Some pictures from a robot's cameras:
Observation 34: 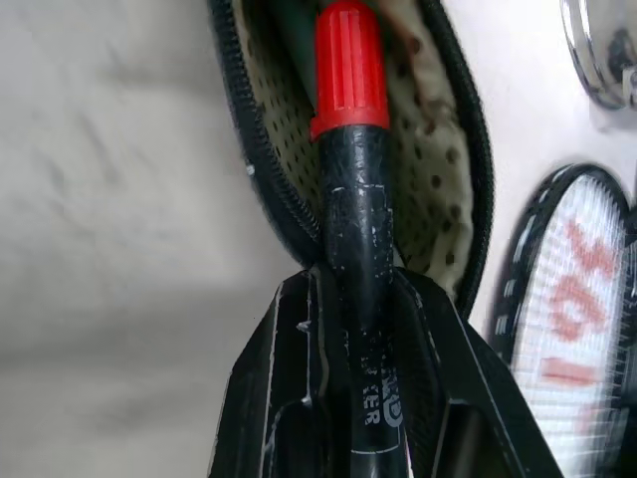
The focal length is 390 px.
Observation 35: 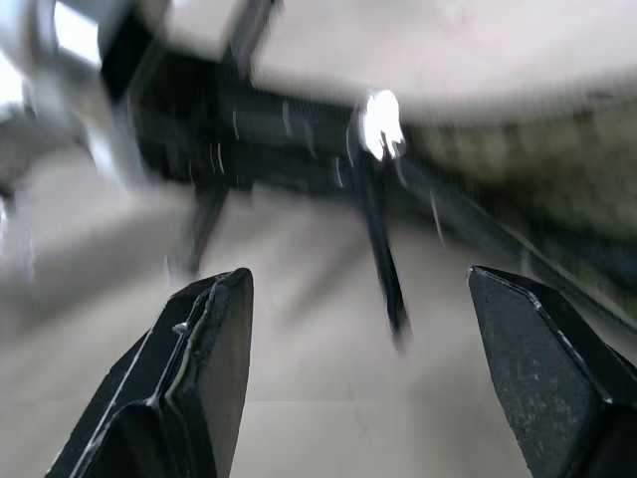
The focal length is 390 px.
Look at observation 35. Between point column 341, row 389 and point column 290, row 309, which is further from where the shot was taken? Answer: point column 290, row 309
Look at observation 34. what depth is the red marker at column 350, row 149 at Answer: 3.5 in
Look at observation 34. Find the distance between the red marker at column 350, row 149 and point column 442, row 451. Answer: 2.4 in
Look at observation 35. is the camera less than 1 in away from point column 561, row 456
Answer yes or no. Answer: no
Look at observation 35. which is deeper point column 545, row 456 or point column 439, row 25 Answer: point column 439, row 25
